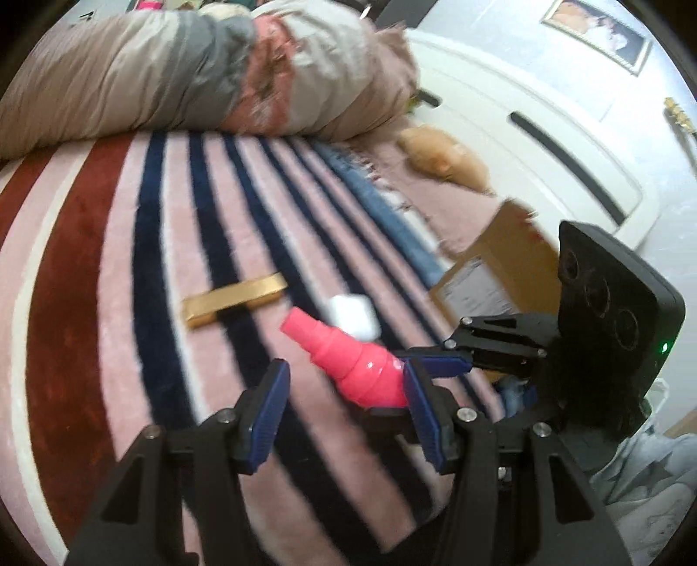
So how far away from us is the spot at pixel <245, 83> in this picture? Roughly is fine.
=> approximately 330 mm
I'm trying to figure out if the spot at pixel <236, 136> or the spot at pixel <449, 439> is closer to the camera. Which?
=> the spot at pixel <449, 439>
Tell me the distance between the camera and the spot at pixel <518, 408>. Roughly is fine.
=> approximately 295 mm
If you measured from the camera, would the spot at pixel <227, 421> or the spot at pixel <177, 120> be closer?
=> the spot at pixel <227, 421>
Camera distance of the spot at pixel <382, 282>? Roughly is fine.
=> approximately 321 mm
